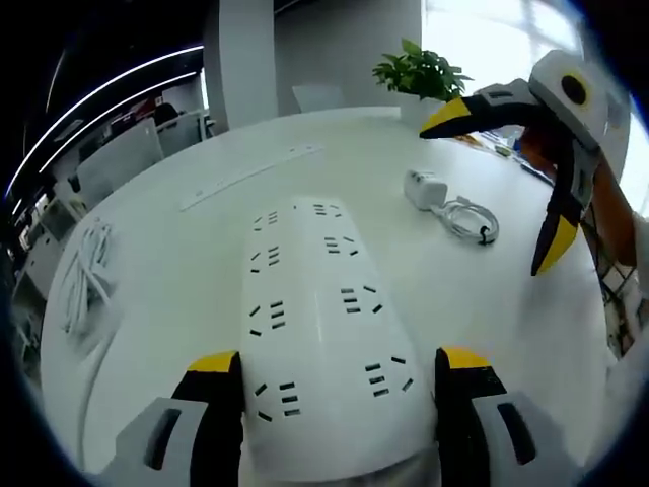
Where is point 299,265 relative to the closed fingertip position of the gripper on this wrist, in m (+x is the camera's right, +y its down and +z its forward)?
(-0.019, -0.043, 0.007)

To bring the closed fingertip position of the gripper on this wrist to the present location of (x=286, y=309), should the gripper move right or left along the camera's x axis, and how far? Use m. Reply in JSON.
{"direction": "left", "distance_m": 0.023}

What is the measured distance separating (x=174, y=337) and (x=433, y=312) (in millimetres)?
194

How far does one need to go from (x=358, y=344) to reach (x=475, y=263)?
0.144 metres

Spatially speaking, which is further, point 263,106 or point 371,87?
point 263,106

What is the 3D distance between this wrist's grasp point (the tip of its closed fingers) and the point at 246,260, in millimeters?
80

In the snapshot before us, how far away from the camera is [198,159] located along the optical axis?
44.8cm

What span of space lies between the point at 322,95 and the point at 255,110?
1488mm

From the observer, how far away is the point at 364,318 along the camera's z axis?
10.9 centimetres

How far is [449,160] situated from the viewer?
372 millimetres

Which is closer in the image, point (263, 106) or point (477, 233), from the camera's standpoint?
point (477, 233)

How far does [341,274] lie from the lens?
0.423 feet

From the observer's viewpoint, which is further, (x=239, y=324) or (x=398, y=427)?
(x=239, y=324)

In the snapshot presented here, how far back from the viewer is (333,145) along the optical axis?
0.414 metres

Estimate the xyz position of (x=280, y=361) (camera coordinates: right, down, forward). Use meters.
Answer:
(-0.025, 0.051, 0.090)

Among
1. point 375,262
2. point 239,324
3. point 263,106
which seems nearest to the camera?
point 239,324

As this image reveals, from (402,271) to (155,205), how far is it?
40.5 centimetres

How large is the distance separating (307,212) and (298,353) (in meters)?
0.113

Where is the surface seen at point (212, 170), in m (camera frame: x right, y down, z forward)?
(-0.243, -0.166, 0.357)

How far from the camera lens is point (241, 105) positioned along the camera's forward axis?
1926 millimetres

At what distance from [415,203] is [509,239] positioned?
12.9 centimetres

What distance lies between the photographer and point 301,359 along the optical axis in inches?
3.53

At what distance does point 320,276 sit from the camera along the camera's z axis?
12.5cm

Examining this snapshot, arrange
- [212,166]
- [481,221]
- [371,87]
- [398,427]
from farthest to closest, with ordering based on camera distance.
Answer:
[371,87], [212,166], [481,221], [398,427]

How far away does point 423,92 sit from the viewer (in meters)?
0.529

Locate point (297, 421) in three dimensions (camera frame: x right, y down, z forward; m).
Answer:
(-0.015, 0.070, 0.069)

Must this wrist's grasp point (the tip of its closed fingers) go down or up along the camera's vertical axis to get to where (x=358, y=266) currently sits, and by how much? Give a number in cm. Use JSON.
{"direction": "up", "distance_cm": 4.2}
